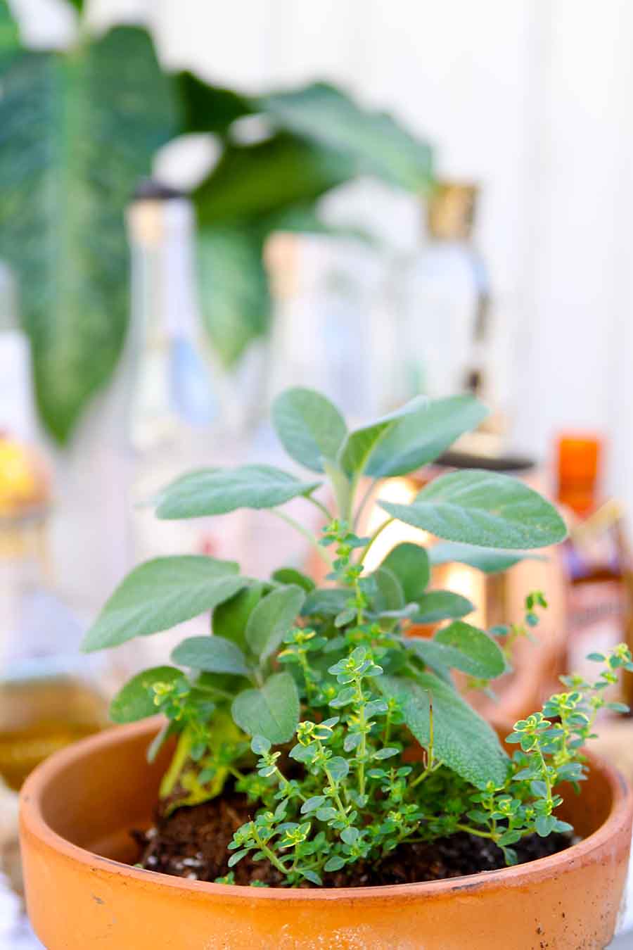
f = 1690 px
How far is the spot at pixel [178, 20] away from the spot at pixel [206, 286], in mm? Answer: 345
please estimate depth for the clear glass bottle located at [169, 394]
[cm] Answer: 119.6
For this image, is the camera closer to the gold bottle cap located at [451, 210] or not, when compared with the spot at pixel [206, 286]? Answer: yes
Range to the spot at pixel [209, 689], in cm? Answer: 52.5
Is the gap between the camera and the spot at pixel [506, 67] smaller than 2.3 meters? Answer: yes
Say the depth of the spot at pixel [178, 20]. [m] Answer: 1.554
